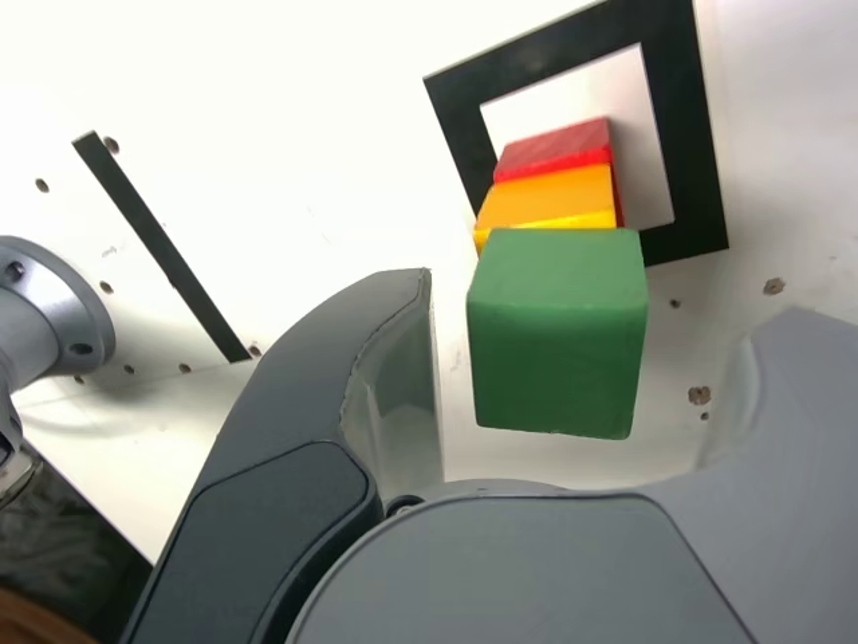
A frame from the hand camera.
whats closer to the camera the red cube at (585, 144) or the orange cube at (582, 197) The orange cube
